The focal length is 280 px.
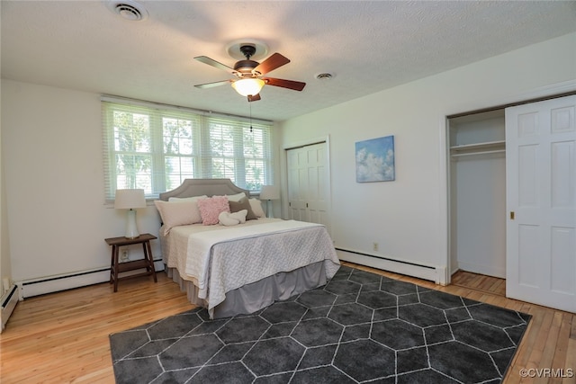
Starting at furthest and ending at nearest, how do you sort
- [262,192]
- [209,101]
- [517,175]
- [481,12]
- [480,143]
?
1. [262,192]
2. [209,101]
3. [480,143]
4. [517,175]
5. [481,12]

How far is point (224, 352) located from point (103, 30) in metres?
2.65

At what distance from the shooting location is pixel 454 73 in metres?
3.14

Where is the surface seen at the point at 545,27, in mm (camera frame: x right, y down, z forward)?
(2158, -1378, 2326)

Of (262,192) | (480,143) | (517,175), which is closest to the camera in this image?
(517,175)

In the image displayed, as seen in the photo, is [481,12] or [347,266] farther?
[347,266]

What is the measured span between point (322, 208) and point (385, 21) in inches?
124

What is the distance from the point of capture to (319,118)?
4742 mm

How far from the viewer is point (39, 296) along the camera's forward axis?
129 inches

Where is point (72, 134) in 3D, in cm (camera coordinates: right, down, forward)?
(-273, -73, 352)

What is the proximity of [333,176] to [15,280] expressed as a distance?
169 inches

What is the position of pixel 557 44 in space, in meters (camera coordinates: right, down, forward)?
(2.43, -1.33, 2.51)

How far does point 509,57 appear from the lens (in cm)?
277

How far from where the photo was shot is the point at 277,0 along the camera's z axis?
1.87 metres

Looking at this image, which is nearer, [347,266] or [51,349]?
[51,349]

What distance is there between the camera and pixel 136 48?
8.08 ft

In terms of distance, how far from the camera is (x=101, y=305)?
298 cm

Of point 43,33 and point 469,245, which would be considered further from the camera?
point 469,245

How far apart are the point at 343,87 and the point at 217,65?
194cm

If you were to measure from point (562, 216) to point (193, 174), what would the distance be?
4.52m

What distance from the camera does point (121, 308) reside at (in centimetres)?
288

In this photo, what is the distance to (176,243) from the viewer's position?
3381mm

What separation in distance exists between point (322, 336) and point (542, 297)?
2.22 m
